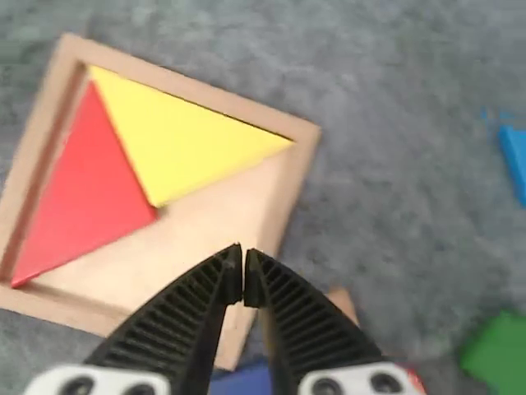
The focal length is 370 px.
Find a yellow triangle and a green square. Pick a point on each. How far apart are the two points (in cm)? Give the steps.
Yellow triangle: at (181, 135), depth ≈ 16.6 cm
Green square: at (496, 354), depth ≈ 18.0 cm
Offset across the image ≈ 18.2 cm
Depth offset = 18.0 - 16.6 = 1.4 cm
Distance = √(offset across the image² + depth offset²) = √(18.2² + 1.4²) = 18.3 cm
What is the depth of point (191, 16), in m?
0.173
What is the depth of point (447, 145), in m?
0.185
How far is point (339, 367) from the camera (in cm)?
7.9
